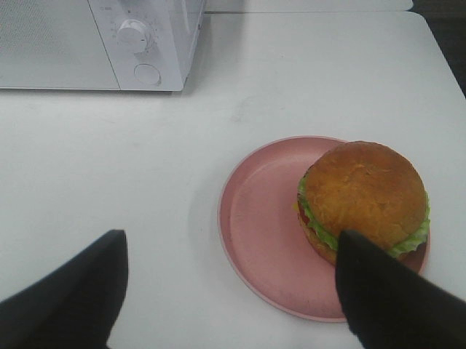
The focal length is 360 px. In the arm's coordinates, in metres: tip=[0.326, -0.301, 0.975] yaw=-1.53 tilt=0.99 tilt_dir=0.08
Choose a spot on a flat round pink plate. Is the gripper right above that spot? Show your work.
Flat round pink plate: at (258, 233)
Where the gripper would land: below the image
Error right in the image ≈ 0.022 m
Error up in the image ≈ 0.122 m
Image right, in the arm's axes = (cos(yaw), sin(yaw)) = (cos(-1.53), sin(-1.53)) = (0.041, -0.999)
Image up, in the arm's axes = (-sin(yaw), cos(yaw)) = (0.999, 0.041)
Move = error right · image right + error up · image up = 0.022 · (0.041, -0.999) + 0.122 · (0.999, 0.041) = (0.123, -0.017) m
Goal = tip + move = (0.326, -0.301) + (0.123, -0.017) = (0.449, -0.318) m
Distance to move = √(0.123² + (-0.017)²) = 0.124 m
Lined up (within 0.02 m)? 0.124 ≥ 0.02, so no
